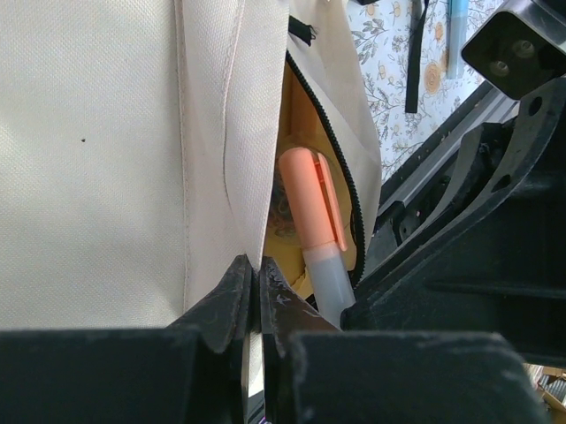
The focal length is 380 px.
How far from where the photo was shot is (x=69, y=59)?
187 millimetres

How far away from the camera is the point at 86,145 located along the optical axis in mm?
198

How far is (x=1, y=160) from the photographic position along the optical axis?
17.3cm

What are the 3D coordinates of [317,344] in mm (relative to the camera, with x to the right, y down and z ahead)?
(3, 12, 33)

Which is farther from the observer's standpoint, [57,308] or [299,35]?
[299,35]

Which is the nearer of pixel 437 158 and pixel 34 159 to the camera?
pixel 34 159

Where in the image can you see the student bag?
(44, 132)

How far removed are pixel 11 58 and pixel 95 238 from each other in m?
0.10

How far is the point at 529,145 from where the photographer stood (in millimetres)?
141

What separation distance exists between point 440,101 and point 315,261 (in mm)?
431

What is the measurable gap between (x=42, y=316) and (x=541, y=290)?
0.23m

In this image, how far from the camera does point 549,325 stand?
5.56 inches

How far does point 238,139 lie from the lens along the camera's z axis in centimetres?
15.6

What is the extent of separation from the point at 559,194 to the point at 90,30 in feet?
0.73

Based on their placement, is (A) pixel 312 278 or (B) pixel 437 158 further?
(B) pixel 437 158

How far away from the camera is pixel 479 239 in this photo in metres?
0.15

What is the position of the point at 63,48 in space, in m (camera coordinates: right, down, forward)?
(-0.110, -0.082, 0.184)

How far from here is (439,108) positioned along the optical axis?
1.656ft
